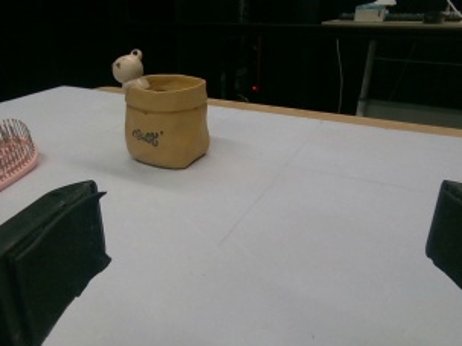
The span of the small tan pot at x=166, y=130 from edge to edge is 3.1 in.
